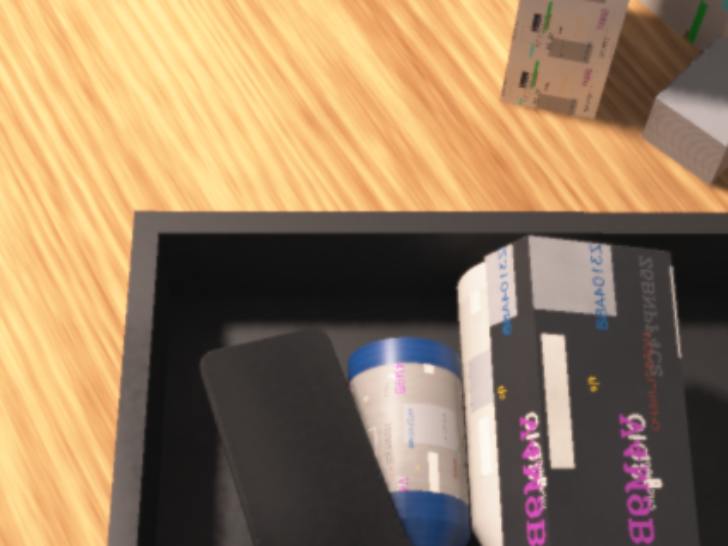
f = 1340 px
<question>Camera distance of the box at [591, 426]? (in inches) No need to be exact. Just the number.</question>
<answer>24</answer>
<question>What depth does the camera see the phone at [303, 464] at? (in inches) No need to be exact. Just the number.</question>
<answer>26</answer>
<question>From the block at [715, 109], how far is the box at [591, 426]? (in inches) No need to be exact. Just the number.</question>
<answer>11</answer>
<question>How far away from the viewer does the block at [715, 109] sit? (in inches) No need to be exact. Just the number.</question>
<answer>32</answer>
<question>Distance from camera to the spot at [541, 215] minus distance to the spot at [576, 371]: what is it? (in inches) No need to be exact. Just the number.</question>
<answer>4</answer>
